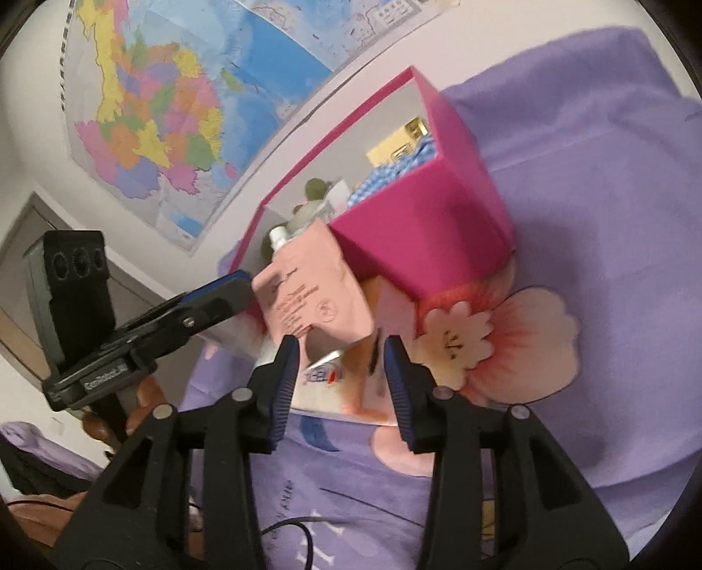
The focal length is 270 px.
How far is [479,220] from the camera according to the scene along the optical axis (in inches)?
4.82

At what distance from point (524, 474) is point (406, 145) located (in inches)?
10.17

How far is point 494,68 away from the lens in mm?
180

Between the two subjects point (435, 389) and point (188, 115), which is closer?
point (435, 389)

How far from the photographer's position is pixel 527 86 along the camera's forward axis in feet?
0.551

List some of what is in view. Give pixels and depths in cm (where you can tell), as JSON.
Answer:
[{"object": "flat pastel packet", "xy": [345, 388], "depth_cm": 13.3}, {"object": "pouch", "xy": [307, 294]}]

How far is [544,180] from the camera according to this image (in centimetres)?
15.0

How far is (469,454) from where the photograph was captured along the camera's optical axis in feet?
0.162

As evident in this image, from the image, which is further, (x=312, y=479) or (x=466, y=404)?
(x=312, y=479)

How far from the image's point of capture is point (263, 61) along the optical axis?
0.806 ft

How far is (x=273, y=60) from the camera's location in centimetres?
24.4

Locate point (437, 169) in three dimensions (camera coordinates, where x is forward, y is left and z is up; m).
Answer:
(0.102, -0.040, 0.045)

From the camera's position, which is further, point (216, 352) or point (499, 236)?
point (216, 352)

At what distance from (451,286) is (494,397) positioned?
0.083 meters

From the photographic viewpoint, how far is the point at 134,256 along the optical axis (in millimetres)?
1051

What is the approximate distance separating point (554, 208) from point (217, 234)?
679 mm

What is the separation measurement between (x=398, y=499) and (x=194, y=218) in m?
0.691

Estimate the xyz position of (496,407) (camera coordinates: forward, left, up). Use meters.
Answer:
(0.112, -0.080, -0.067)
